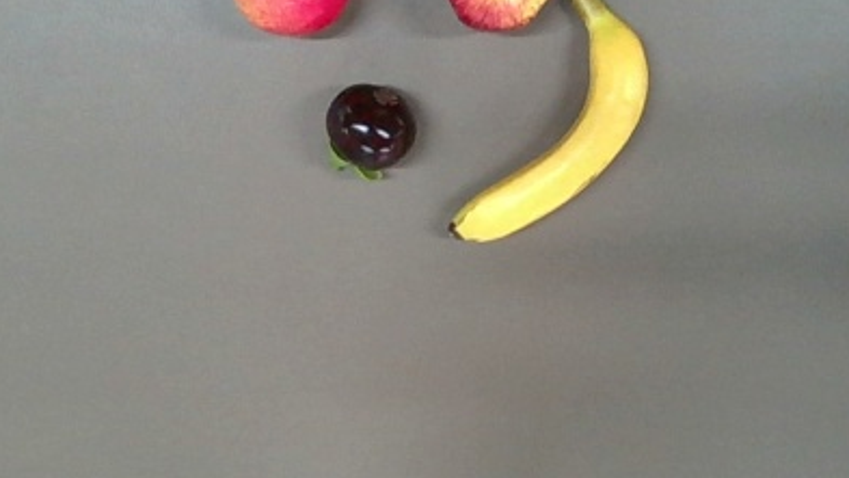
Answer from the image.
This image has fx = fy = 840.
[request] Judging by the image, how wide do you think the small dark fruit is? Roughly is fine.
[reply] Best guess: 59 millimeters.
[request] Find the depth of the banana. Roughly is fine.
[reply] Somewhere near 571 millimeters.
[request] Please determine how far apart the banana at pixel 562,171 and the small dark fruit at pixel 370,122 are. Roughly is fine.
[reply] Somewhere around 135 millimeters.
